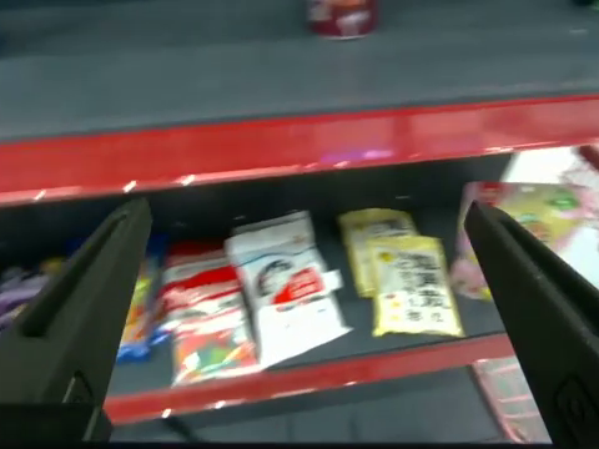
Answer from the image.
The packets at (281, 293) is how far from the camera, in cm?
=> 64.0 centimeters
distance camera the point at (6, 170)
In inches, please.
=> 10.6 inches
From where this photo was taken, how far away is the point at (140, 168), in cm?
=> 28.5 centimeters
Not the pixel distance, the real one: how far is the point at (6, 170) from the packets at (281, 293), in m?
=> 0.433 meters
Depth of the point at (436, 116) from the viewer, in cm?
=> 31.0 centimeters
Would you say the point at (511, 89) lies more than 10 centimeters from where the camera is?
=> yes
